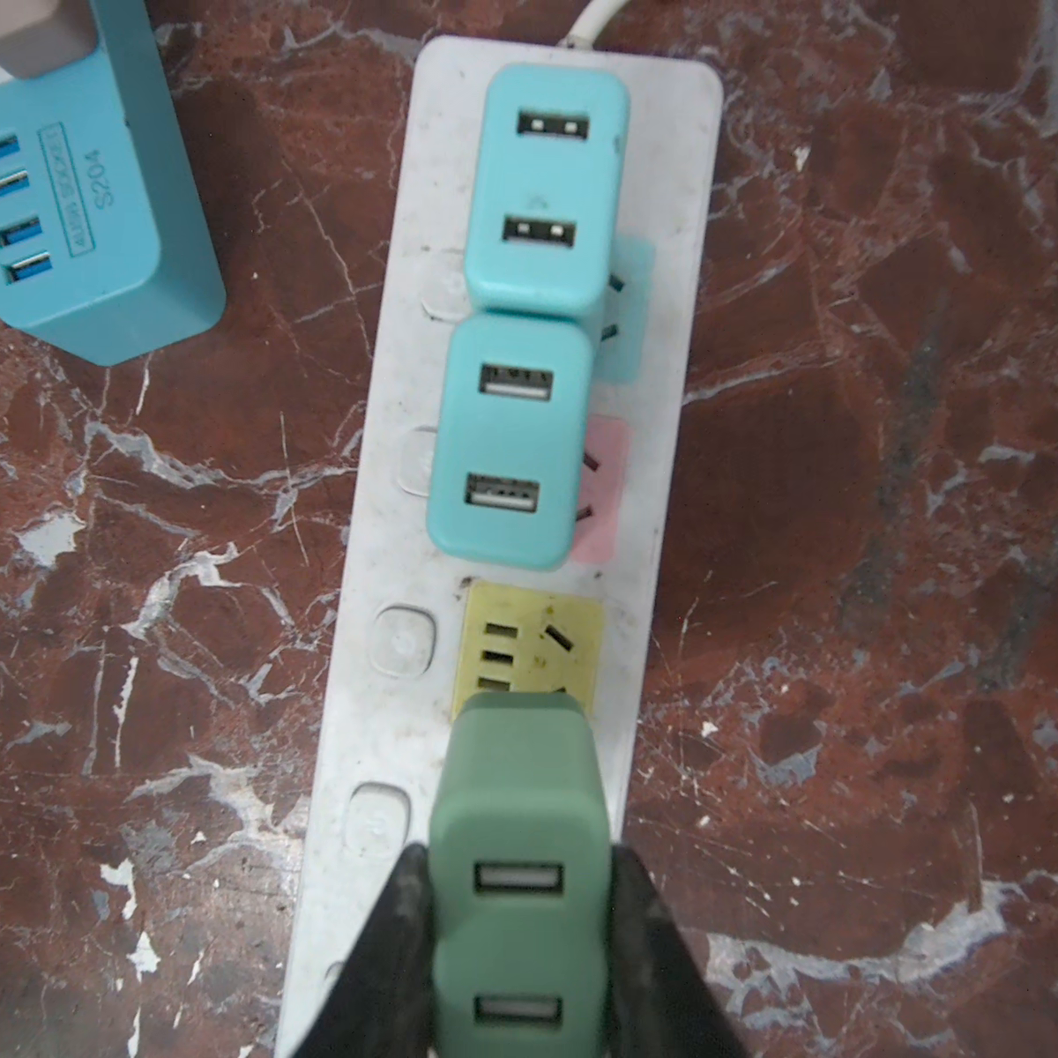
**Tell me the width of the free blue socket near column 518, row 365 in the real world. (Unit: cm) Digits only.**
2.5

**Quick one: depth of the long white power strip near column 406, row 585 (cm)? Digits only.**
15.0

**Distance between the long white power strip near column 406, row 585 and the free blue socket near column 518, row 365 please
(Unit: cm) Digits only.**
6.7

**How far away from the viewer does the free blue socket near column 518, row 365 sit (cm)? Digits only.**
10.3

